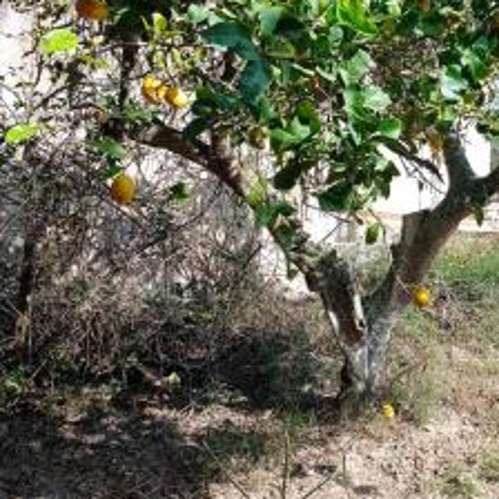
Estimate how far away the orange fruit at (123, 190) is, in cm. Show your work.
Opposite edges: (123, 171), (123, 205)
Actual size ≈ 9.1 cm
Apparent size = 205 - 171 = 34 px
Focal length ≈ 950 px
Distance = focal length × actual size / apparent size = 950 × 9.1 / 34 = 254.3 cm
